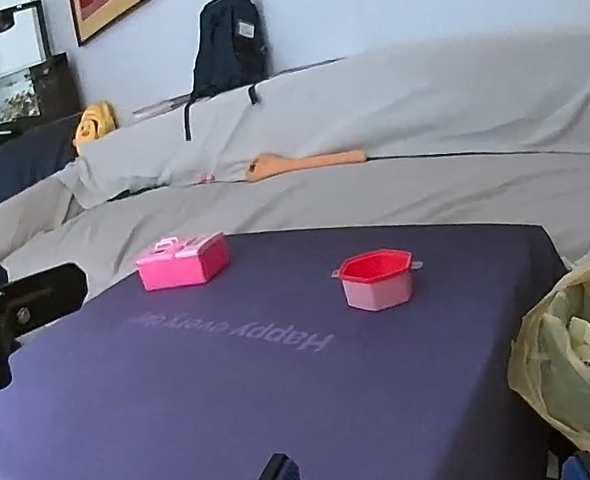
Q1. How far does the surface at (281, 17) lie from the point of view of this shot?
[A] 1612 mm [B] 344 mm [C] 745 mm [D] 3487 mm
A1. A

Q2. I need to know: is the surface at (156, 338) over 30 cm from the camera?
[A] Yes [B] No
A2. A

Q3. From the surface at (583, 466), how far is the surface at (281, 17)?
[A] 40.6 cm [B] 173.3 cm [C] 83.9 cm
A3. B

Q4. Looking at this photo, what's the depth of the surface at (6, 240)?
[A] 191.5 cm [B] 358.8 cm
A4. A

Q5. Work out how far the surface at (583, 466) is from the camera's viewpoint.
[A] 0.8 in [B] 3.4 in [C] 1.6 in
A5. B

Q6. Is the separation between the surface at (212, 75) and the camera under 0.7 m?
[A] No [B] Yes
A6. A

